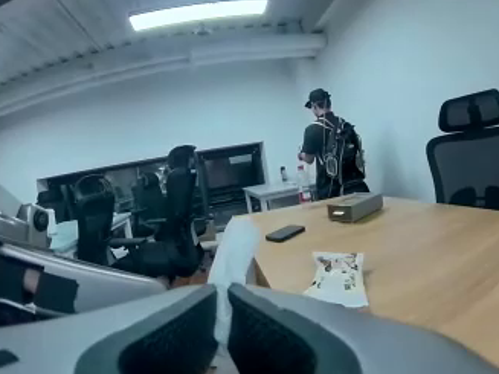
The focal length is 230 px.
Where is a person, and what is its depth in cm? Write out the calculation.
Position in the image: (328, 154)
Edges: (300, 148), (359, 137)
Size in pixels = √((359 - 300)² + (148 - 137)²) = 60 px
Real size ≈ 48.8 cm
Distance = focal length × real size / size in pixels = 230 × 48.8 / 60 = 187.1 cm
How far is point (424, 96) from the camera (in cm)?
134.0
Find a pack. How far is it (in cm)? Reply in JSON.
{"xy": [341, 274], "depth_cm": 38.2}
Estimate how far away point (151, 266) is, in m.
1.315
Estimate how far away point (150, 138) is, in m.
3.123
